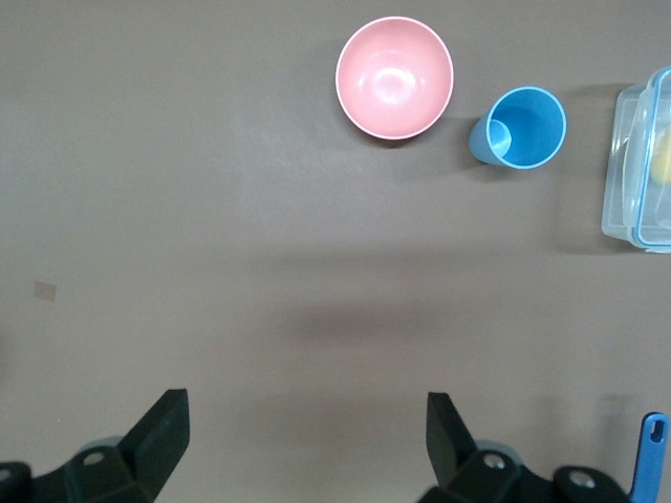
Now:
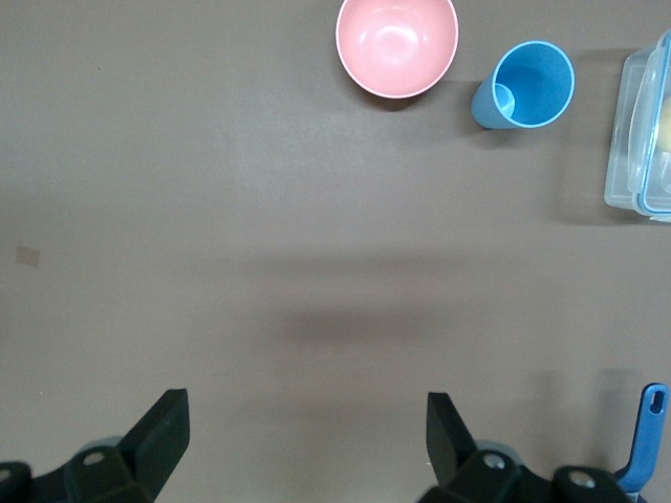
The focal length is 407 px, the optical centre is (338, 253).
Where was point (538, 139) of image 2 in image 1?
[534, 173]
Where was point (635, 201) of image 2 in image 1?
[631, 234]
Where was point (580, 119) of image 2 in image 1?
[575, 153]
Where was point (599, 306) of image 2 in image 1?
[598, 333]
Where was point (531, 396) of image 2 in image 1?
[532, 422]
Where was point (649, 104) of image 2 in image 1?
[641, 140]
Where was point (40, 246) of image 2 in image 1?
[56, 281]
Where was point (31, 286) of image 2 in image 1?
[49, 319]
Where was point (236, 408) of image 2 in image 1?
[244, 434]
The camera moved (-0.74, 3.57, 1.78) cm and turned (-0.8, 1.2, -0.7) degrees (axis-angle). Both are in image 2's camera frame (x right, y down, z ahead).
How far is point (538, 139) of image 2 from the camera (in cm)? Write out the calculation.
In image 1: (534, 173)
Lens distortion: small
Without the rotation = (534, 173) rotated by (0.8, -1.2, 0.7) degrees = (525, 170)
Disparity in y = 170 - 139 = 31 px
Pixels from centre = 170 - 253 = -83 px
Depth = (focal length * move down - pixels from centre * move ahead) / disparity = (407 * 3.57 - (-83) * 1.78) / 31 = (1452.99 - (-147.74)) / 31 = 1600.73 / 31 = 51.6 cm
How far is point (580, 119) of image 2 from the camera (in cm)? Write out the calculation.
In image 1: (575, 153)
Lens distortion: small
Without the rotation = (575, 153) rotated by (0.8, -1.2, 0.7) degrees = (566, 151)
Disparity in y = 151 - 119 = 32 px
Pixels from centre = 151 - 253 = -102 px
Depth = (focal length * move down - pixels from centre * move ahead) / disparity = (407 * 3.57 - (-102) * 1.78) / 32 = (1452.99 - (-181.56)) / 32 = 1634.55 / 32 = 51.1 cm
